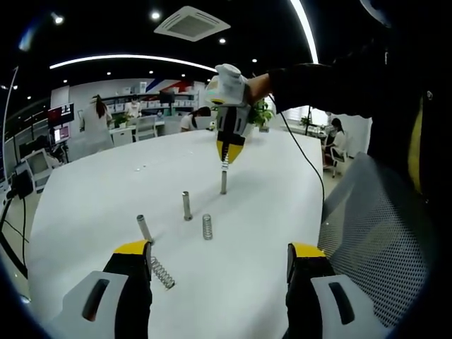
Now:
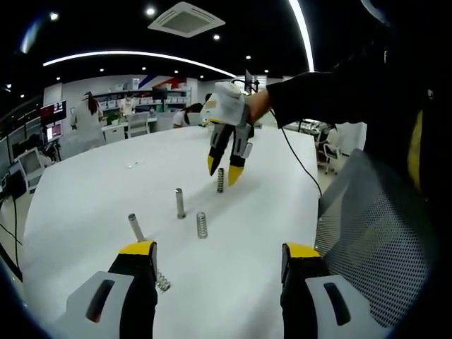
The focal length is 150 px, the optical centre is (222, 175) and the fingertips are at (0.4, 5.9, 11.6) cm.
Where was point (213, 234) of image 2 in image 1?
[218, 236]
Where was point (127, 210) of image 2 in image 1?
[135, 211]
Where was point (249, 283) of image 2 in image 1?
[254, 283]
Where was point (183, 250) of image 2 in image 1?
[189, 250]
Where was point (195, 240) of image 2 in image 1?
[201, 241]
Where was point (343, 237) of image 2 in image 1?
[346, 240]
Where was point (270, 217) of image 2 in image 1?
[274, 218]
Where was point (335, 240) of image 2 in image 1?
[337, 243]
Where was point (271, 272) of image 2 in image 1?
[276, 272]
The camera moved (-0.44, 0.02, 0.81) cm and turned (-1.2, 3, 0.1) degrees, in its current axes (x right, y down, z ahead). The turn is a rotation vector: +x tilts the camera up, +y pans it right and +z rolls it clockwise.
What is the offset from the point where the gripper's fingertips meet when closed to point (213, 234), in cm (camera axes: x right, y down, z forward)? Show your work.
In image 1: (218, 236)
Lens distortion: small
Without the rotation = (218, 236) rotated by (1.2, -3, -0.1) degrees = (210, 233)
Shift in x = 210 − 213 = -3 px, too small to triangulate
Depth by eye ≈ 23.4 cm
Right of the camera ≈ -1.4 cm
Down from the camera ≈ 9.7 cm
Offset = (right, down, depth) − fingertips = (-1.4, 9.7, 23.4) − (0.4, 5.9, 11.6) = (-1.8, 3.8, 11.8) cm
Would closing now pinch that exact spot? no
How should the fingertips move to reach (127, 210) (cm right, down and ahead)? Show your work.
In image 1: (135, 211)
Lens distortion: too large to triangulate
Depth by eye ≈ 26.5 cm
Right of the camera ≈ -20.1 cm
Down from the camera ≈ 7.3 cm
Offset = (right, down, depth) − fingertips = (-20.1, 7.3, 26.5) − (0.4, 5.9, 11.6) = (-20.5, 1.4, 14.9) cm
Would closing now pinch that exact spot? no
